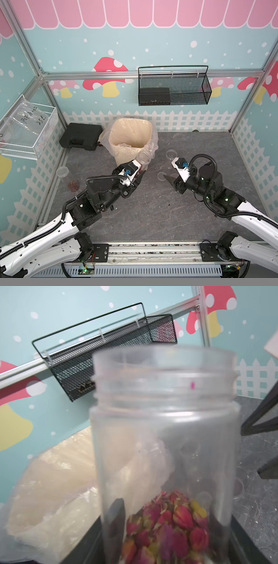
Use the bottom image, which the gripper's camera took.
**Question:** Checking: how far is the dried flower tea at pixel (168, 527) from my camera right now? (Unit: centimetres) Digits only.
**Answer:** 5.9

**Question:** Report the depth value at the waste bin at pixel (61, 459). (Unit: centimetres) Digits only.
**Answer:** 37.7

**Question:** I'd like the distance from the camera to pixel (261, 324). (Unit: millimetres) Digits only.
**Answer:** 507

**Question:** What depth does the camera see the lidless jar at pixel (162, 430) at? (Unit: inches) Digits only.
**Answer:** 2.3

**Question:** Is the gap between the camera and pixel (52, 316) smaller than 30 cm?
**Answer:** nope

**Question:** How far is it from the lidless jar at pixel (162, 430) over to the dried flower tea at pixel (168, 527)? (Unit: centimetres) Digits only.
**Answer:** 3.5

